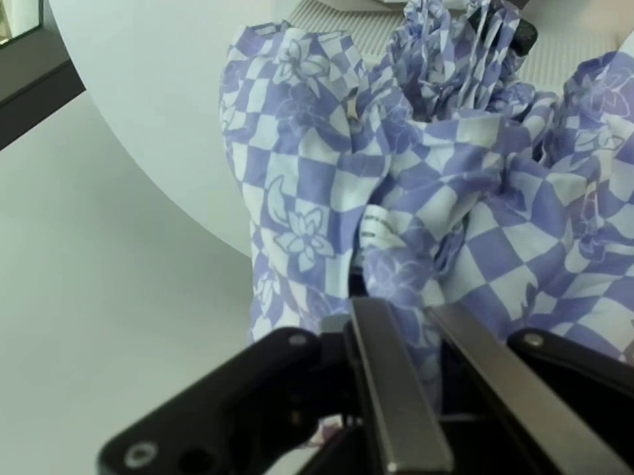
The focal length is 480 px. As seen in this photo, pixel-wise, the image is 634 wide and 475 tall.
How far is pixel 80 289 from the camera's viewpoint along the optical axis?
115.4 centimetres

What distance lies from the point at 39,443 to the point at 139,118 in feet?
2.228

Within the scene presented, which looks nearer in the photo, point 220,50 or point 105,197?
point 220,50

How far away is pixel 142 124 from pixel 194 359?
539 mm

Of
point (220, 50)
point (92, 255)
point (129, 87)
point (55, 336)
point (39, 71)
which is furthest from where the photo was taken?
point (39, 71)

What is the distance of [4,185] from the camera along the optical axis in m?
1.305

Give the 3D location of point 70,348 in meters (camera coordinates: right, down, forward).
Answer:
(-0.556, 0.251, 1.068)

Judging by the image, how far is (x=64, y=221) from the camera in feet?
4.145

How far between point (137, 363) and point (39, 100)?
1.017 meters

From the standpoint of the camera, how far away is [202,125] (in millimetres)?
843

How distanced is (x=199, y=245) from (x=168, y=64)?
594 mm

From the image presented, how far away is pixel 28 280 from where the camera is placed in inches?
45.04

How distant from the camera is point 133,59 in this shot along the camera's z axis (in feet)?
2.623

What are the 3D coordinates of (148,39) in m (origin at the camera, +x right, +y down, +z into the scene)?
(-0.269, -0.317, 0.762)

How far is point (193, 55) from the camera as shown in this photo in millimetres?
752

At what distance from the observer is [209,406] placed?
0.291 ft

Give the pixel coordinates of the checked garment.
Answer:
(490, 257)

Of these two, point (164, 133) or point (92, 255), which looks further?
point (92, 255)
